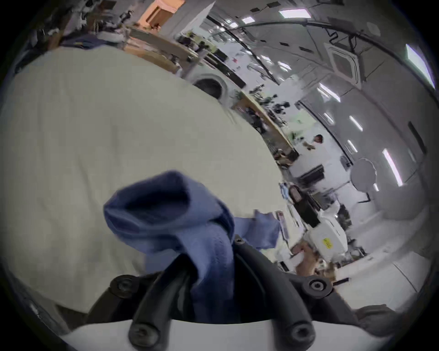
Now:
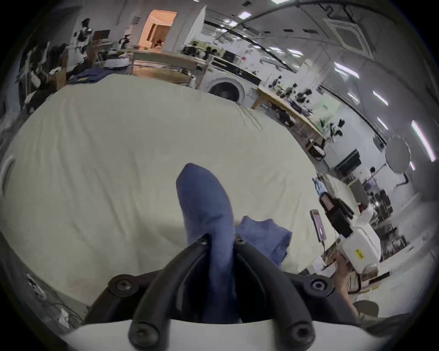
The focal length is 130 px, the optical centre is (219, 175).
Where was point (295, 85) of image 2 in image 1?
[275, 96]
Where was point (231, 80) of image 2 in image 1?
[218, 78]
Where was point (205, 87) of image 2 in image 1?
[191, 80]
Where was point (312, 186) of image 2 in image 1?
[278, 191]
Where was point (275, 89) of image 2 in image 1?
[255, 96]
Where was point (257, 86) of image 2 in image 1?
[241, 89]
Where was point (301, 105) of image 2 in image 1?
[277, 115]
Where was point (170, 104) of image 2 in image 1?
[157, 88]
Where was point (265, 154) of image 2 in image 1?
[240, 154]
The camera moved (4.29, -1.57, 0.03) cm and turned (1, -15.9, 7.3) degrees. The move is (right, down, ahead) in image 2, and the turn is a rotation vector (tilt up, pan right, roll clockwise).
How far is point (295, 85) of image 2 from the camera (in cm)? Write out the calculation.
Match in image 1: (275, 96)
Lens distortion: too large to triangulate
Estimated depth ≈ 381.2 cm
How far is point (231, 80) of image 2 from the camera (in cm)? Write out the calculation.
Match in image 1: (218, 78)
Lens distortion: too large to triangulate
Estimated depth ≈ 109.7 cm
